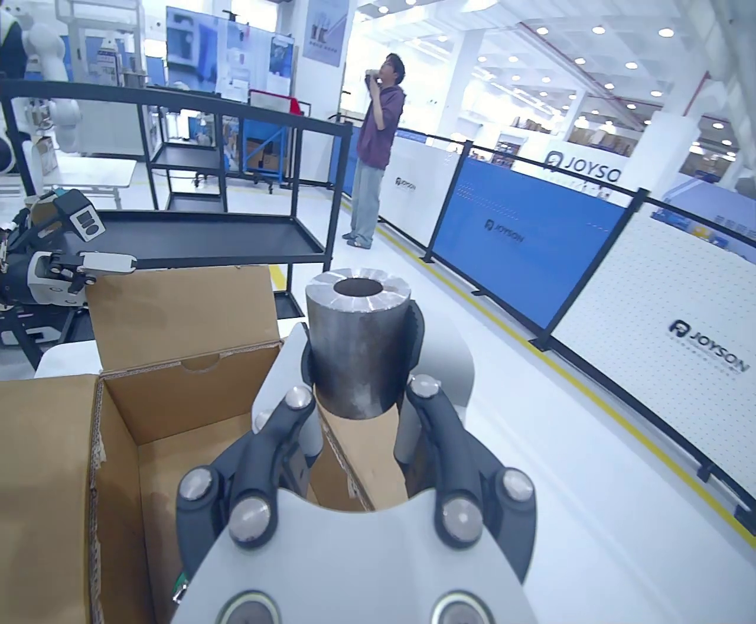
Is the metal cylinder @ column 355, row 308 narrow enough to fit between gripper fingers opened all the way to 5.6 cm?
A. No
B. Yes
Answer: B. Yes
which direction in depth does the box @ column 95, row 454 travel to get to the metal cylinder @ column 355, row 308: farther from the camera or closer to it?
A. closer
B. farther
Answer: A. closer
Toward the metal cylinder @ column 355, row 308: must the box @ column 95, row 454 shift left or right in the frame?
A. left
B. right
Answer: B. right
Image-space vertical direction needed to move the metal cylinder @ column 355, row 308 onto the box @ column 95, row 454: up or down?
A. down
B. up
Answer: A. down
